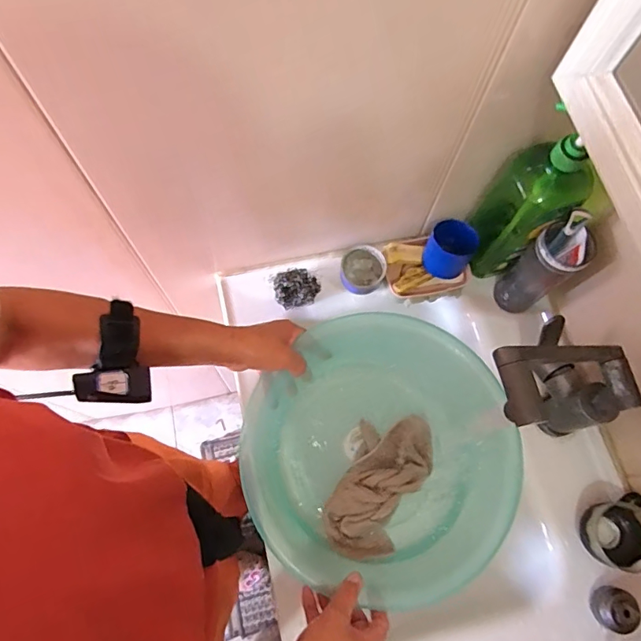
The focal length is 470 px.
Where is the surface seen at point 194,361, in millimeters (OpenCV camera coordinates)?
(-134, 43, 495)

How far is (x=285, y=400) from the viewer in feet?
1.998

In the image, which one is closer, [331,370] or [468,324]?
[331,370]

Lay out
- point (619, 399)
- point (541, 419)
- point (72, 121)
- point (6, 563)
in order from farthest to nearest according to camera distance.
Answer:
point (619, 399)
point (72, 121)
point (541, 419)
point (6, 563)

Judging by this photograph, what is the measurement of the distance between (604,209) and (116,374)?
22.55 inches

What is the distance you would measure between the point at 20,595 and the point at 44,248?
421mm

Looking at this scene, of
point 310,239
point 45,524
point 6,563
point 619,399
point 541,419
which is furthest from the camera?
point 310,239

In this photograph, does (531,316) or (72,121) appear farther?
(531,316)

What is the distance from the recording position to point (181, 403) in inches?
54.45

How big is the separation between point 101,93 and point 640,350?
63.4 centimetres

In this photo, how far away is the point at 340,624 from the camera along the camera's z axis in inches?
17.03

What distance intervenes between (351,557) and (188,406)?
0.935m

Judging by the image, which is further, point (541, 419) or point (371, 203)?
point (371, 203)

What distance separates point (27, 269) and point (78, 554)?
0.422 meters

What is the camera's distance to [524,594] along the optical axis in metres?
0.587

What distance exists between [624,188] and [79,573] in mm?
478

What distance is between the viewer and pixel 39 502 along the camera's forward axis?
23.2 cm

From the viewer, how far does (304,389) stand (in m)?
0.627

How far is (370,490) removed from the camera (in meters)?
0.569

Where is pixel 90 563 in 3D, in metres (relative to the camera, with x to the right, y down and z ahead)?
(-0.125, 0.132, 0.250)

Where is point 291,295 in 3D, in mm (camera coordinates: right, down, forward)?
(-41, -34, 662)

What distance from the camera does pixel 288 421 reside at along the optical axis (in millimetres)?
612

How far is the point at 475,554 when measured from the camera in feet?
1.665
